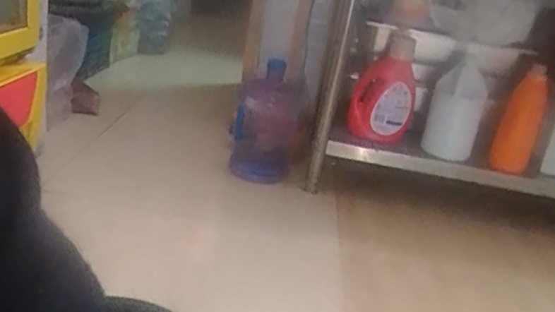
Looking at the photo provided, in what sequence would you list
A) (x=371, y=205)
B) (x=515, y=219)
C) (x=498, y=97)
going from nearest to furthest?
1. (x=498, y=97)
2. (x=371, y=205)
3. (x=515, y=219)

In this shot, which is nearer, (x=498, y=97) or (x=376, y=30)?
(x=498, y=97)

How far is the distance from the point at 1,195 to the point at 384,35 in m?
1.62

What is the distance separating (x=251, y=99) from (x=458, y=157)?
681 mm

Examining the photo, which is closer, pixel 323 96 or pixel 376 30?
pixel 323 96

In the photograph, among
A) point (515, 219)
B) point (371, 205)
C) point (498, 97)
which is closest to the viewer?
point (498, 97)

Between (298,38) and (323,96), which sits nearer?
(323,96)

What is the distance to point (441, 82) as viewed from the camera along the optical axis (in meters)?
1.80

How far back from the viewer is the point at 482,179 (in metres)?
1.71

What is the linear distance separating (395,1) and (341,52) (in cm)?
35.6

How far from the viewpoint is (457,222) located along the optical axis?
62.35 inches

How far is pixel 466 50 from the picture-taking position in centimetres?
173.8

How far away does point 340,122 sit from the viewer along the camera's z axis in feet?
6.03

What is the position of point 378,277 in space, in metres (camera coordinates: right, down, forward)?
(0.264, 0.318, 1.454)

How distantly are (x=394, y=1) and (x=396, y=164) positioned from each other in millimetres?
544

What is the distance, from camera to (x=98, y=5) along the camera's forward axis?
7.395 ft

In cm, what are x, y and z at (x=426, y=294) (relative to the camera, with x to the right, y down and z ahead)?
(36.5, 34.1, 137.0)

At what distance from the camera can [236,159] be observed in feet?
5.98

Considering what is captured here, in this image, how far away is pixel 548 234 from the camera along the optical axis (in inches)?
71.60

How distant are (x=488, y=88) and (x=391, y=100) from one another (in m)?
0.27

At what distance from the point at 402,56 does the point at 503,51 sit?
0.28 metres

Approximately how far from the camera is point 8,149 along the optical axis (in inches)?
10.64

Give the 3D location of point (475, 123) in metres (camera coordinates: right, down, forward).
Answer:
(0.595, -0.097, 1.674)
